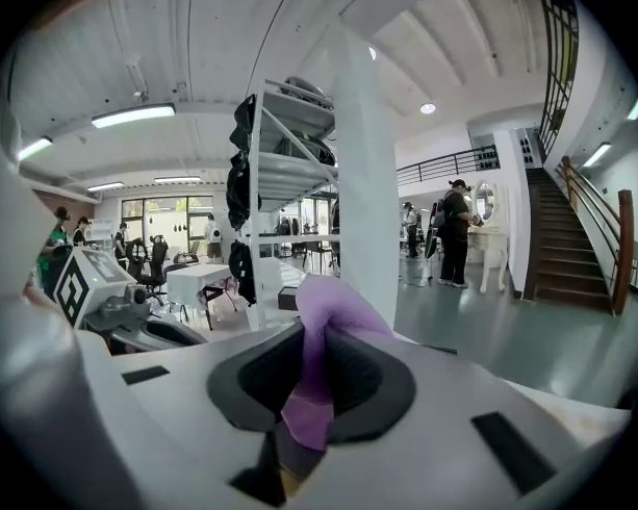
Input: By how much does the camera's distance to pixel (451, 309) exceed its distance to pixel (310, 377) (cm)? Tell me briefly.
Output: Roughly 129.2 centimeters.
Input: By how much does the camera's distance to pixel (173, 200) exceed its distance to pixel (375, 296) (cm)? Tell me briefly.
Output: Roughly 269.7 centimeters.
Input: By how much does the camera's distance to pixel (183, 185) exceed its distance to pixel (371, 236) (cm)? Tell me briefly.
Output: Roughly 284.0 centimeters.
Input: From the camera's point of view, is pixel (360, 188) more than 100 centimeters away?
Output: no
Input: Quick check: how far is pixel (451, 309) from pixel (310, 377) (cm)? Tell me briefly.
Output: Approximately 200.9 centimeters.
